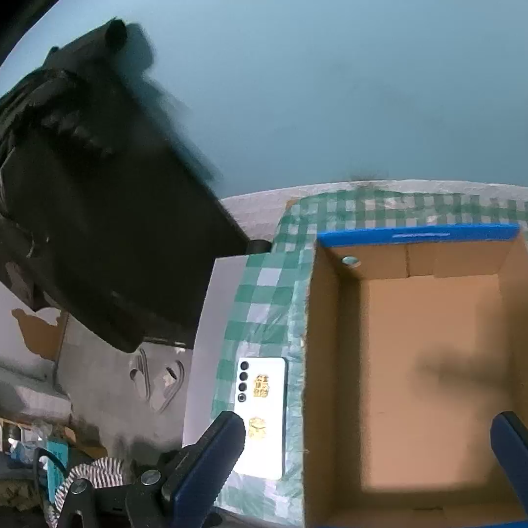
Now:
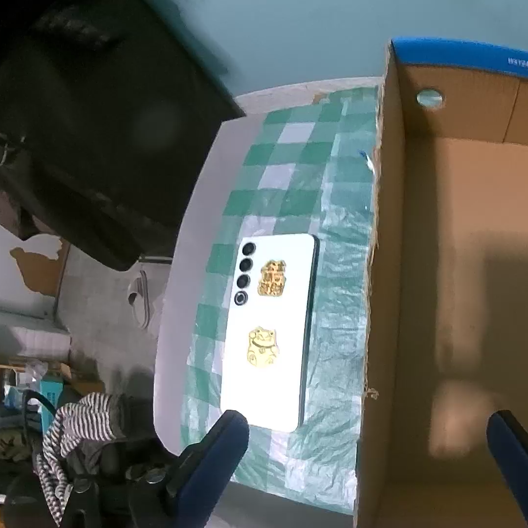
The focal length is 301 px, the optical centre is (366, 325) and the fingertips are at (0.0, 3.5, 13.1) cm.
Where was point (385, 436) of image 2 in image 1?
[328, 478]
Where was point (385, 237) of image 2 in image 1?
[314, 368]
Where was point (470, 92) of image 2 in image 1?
[373, 255]
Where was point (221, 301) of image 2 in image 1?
[228, 399]
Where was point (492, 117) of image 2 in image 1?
[394, 265]
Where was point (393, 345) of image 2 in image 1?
[330, 427]
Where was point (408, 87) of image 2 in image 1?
[334, 257]
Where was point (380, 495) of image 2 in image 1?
[329, 512]
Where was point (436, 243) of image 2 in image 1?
[359, 359]
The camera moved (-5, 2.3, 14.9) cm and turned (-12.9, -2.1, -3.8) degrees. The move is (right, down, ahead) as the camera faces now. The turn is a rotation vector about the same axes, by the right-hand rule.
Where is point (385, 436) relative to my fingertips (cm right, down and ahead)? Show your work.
In image 1: (328, 478)
Lens distortion: too large to triangulate
Depth by eye ≈ 17.7 cm
Right of the camera ≈ 1.2 cm
Down from the camera ≈ 6.9 cm
Offset = (right, down, depth) - fingertips = (1.2, 6.9, 17.7) - (0.0, 3.5, 13.1) = (1.2, 3.4, 4.6) cm
Between the fingers? no
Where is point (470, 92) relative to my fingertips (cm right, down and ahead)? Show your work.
In image 1: (373, 255)
Lens distortion: too large to triangulate
Depth by eye ≈ 16.9 cm
Right of the camera ≈ 8.0 cm
Down from the camera ≈ -18.0 cm
Offset = (right, down, depth) - fingertips = (8.0, -18.0, 16.9) - (0.0, 3.5, 13.1) = (8.0, -21.5, 3.8) cm
Between the fingers? no
